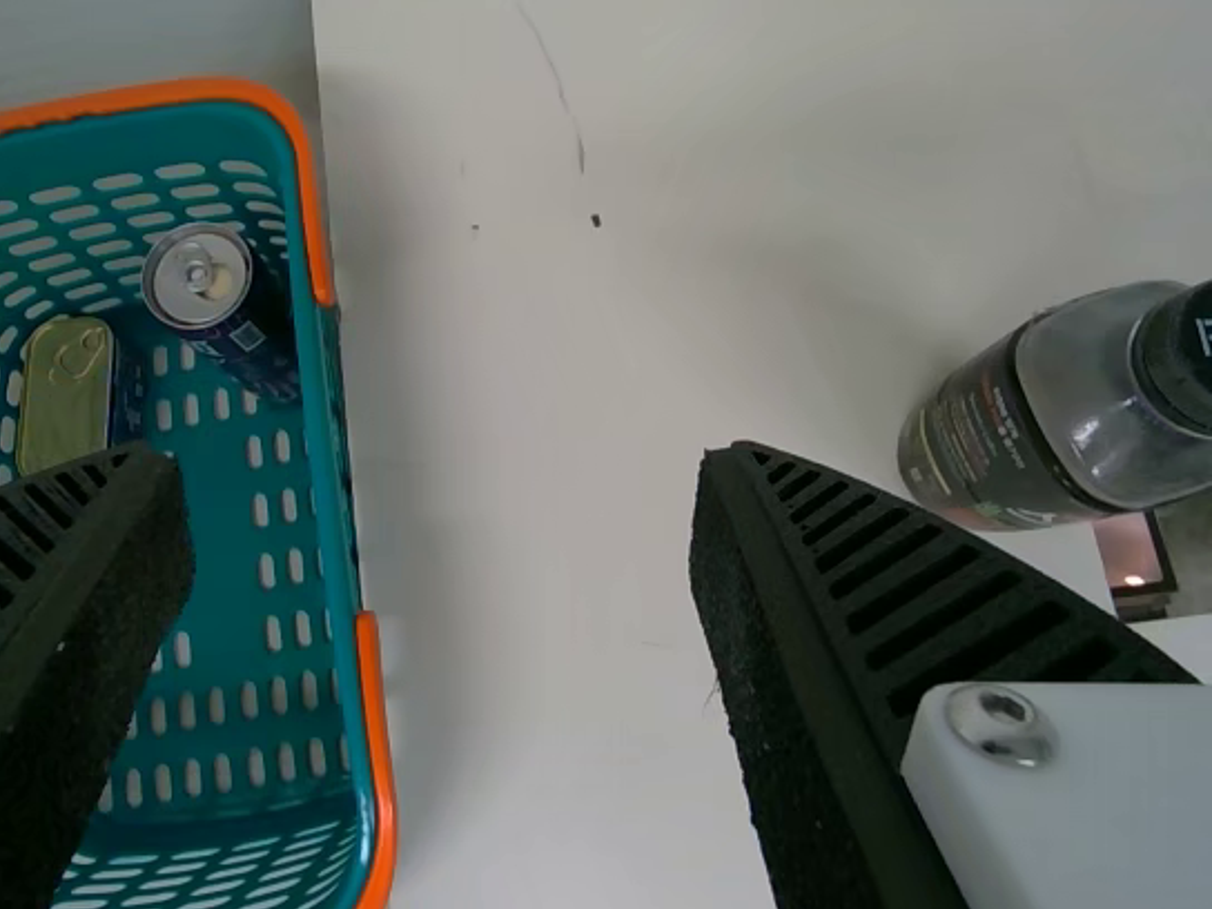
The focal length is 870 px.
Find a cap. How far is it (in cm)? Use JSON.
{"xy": [1175, 333], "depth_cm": 22.1}
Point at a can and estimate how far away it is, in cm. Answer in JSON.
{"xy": [210, 288], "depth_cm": 41.0}
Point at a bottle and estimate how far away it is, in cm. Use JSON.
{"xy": [1081, 417], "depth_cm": 24.8}
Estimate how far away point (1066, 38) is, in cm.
41.9
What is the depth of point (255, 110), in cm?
38.8
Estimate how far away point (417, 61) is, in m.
0.444
